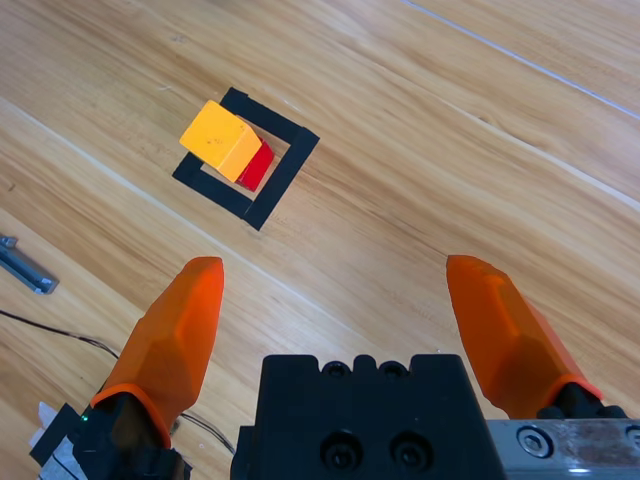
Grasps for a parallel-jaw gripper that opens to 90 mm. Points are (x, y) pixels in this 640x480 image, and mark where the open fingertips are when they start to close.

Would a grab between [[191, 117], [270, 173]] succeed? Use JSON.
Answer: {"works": true}

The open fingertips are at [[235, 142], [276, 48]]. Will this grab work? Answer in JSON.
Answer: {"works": false, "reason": "finger_hits_object"}

